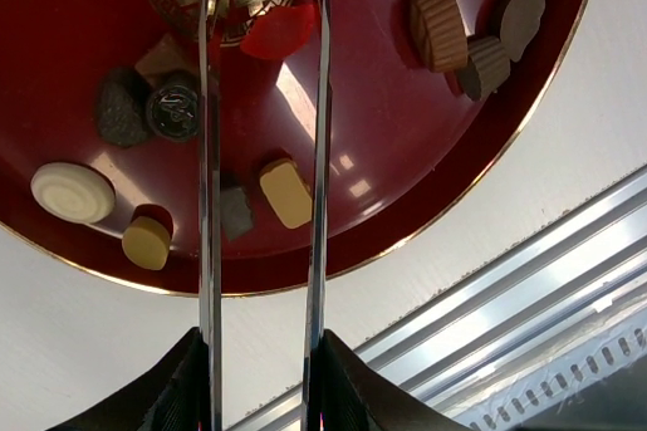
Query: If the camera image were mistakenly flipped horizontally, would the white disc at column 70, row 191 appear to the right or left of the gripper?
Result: Right
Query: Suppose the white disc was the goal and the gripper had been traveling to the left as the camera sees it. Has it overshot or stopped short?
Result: Stopped short
